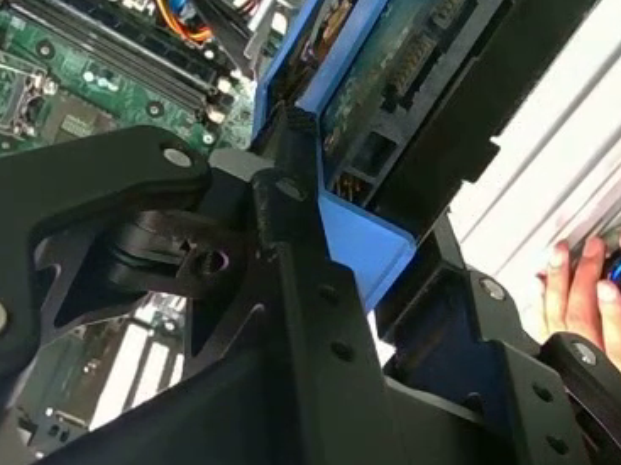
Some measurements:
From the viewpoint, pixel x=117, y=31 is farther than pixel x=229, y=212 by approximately 277 mm.
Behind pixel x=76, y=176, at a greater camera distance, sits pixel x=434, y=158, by 32 mm.
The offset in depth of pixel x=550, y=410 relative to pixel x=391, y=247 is -38 mm.
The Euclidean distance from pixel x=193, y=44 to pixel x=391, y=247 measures 294 mm.
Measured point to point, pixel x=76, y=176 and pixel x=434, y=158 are 65 mm apart.
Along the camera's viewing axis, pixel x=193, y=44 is 389 mm out.
